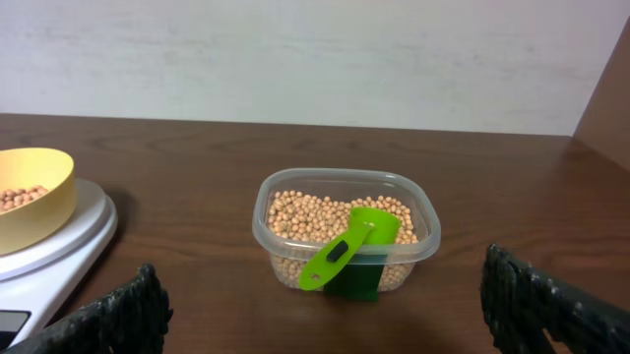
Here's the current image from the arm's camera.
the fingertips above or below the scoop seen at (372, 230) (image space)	Below
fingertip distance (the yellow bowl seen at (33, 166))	0.364 meters
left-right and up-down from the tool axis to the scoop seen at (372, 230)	Right by 0.051 meters; down by 0.087 meters
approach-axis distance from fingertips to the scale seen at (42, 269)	0.138 meters
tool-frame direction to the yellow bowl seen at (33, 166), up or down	Down
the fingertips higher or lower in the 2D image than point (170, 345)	Higher
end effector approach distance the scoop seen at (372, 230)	0.159 meters
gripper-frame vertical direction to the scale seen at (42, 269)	Down
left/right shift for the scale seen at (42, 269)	Left by 0.230 meters
